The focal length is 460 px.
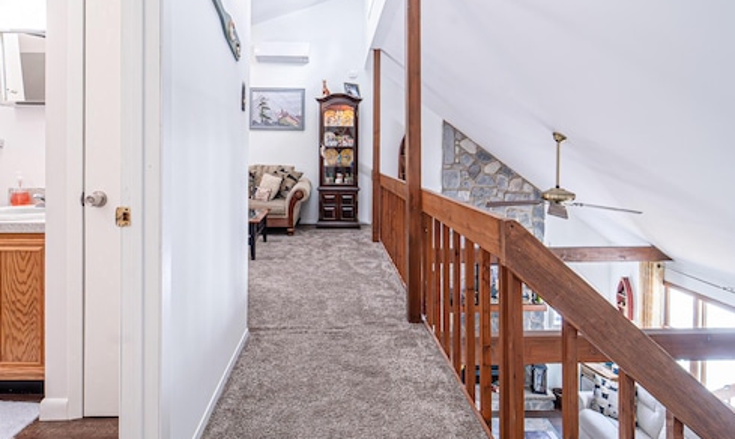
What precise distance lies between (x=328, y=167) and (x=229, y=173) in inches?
166

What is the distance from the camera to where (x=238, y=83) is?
7.96 feet

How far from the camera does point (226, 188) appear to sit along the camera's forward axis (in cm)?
220

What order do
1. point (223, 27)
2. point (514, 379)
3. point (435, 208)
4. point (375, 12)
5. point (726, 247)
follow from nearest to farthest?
point (514, 379), point (223, 27), point (435, 208), point (726, 247), point (375, 12)

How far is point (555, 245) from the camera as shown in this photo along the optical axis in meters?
7.25

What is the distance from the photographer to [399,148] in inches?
269

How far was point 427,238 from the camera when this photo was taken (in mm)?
2874

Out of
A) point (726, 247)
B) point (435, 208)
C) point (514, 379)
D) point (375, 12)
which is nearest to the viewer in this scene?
point (514, 379)

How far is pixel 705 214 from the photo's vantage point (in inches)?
139

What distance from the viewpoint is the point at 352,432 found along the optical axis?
183 cm

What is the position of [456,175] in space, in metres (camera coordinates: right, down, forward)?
(1.32, -0.68, 7.02)

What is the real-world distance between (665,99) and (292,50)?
512cm

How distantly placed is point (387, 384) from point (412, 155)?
4.63ft

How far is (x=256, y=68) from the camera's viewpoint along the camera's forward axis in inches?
258

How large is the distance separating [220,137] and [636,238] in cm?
524

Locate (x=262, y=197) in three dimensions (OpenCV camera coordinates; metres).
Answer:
(-1.40, -0.29, 5.96)

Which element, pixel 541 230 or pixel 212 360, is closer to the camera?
pixel 212 360

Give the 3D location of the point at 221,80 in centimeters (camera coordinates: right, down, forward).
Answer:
(-67, -64, 204)

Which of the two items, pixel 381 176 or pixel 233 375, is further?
pixel 381 176

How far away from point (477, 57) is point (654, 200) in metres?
1.89

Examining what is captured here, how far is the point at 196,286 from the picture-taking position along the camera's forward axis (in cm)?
168

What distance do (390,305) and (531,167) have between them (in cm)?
349

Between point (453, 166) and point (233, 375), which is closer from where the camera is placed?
point (233, 375)
